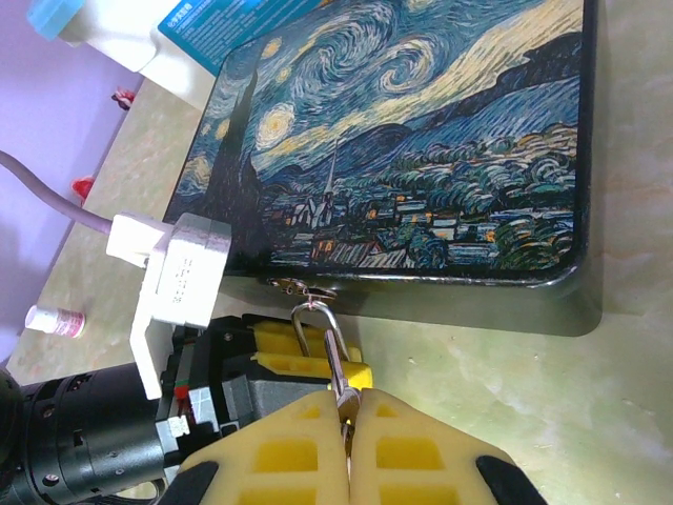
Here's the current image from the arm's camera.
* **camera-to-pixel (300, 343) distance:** 222 millimeters.
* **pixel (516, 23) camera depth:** 159 millimeters.
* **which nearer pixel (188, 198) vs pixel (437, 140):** Pixel (437, 140).
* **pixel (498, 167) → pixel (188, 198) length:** 193 millimeters.
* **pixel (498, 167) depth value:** 141 millimeters.
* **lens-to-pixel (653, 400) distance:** 160 millimeters.
